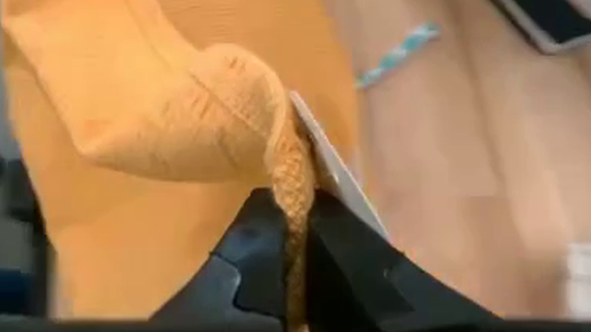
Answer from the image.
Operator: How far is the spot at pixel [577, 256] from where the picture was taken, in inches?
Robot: About 16.7in.
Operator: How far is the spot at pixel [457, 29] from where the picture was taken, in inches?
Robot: About 21.1in.
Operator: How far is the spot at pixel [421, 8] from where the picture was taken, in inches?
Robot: About 21.3in.
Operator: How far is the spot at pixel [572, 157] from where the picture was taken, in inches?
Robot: About 19.8in.
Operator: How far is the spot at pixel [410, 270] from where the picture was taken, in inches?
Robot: About 2.9in.
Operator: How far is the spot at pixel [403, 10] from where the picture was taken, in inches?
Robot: About 21.2in.
